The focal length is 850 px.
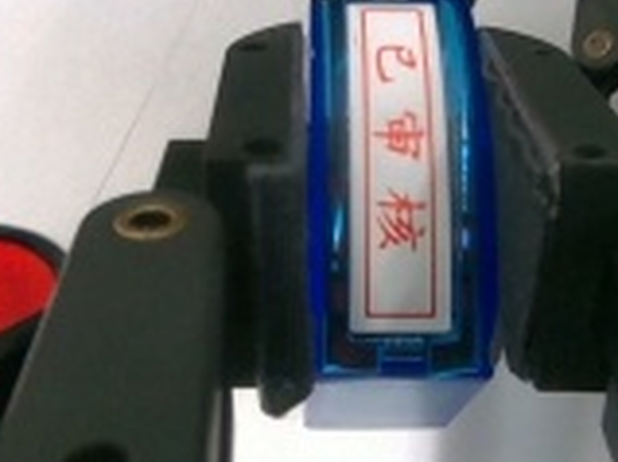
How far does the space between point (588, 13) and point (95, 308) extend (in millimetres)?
124

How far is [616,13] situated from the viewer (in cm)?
15.4

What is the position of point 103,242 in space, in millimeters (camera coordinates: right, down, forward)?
(-18, 1, 73)

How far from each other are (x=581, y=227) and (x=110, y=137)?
254 mm

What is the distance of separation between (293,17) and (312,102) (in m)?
0.272

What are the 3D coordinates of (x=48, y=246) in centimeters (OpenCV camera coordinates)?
(-8.1, 0.5, 26.5)

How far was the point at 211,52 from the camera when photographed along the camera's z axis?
34.0cm

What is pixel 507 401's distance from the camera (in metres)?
0.249

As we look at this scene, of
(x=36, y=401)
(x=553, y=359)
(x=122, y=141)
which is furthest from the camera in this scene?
(x=122, y=141)

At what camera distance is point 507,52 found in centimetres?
9.8

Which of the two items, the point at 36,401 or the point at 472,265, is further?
the point at 472,265

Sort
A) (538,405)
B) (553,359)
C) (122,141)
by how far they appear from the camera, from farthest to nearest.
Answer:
(122,141)
(538,405)
(553,359)

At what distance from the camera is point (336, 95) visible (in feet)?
0.305

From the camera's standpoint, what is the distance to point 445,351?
0.091 meters

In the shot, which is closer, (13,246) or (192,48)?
(13,246)

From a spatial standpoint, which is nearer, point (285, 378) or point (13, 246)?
point (285, 378)

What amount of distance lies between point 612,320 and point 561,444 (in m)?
0.173

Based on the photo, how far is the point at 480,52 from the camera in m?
0.099

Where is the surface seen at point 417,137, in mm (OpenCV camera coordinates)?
(12, -10, 91)

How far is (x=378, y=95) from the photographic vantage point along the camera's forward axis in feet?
0.304

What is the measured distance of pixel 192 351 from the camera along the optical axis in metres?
0.061

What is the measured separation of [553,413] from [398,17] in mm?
179
